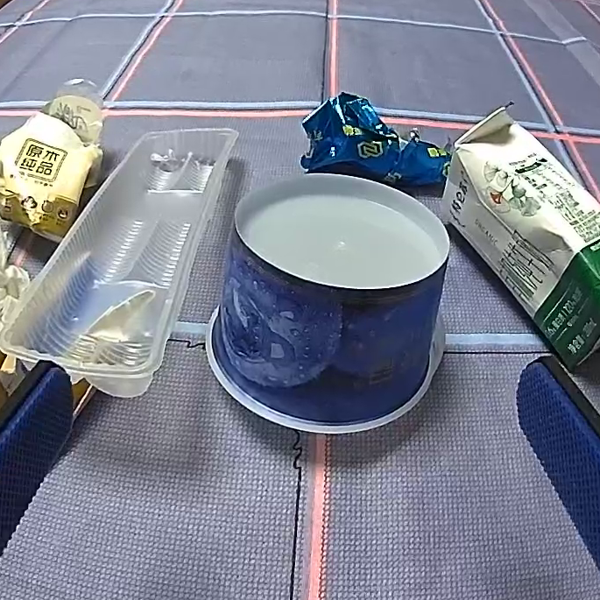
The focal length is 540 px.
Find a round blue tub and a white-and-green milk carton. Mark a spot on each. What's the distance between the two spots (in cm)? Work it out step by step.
Round blue tub: at (336, 302), depth ≈ 14.4 cm
White-and-green milk carton: at (551, 232), depth ≈ 19.0 cm
Offset in the image plane ≈ 8.8 cm
Depth offset = 19.0 - 14.4 = 4.6 cm
Total distance = √(offset in the image plane² + depth offset²) = √(8.8² + 4.6²) = 9.9 cm
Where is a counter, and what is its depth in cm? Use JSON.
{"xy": [384, 534], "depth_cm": 15.3}
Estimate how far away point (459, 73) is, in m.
0.38
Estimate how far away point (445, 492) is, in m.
0.16
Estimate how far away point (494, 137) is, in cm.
22.7
